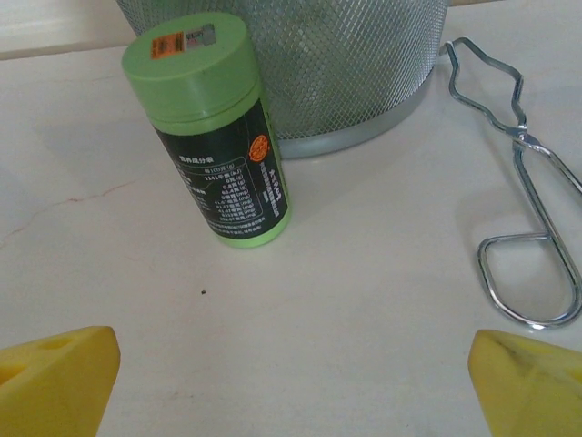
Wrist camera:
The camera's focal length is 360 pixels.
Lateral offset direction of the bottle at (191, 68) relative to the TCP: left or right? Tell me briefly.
Going by the photo, left.
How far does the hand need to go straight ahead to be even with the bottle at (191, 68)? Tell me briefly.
Roughly 62 mm ahead of the tips.
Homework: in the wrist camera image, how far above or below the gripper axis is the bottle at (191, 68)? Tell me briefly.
63 mm up relative to the gripper axis.
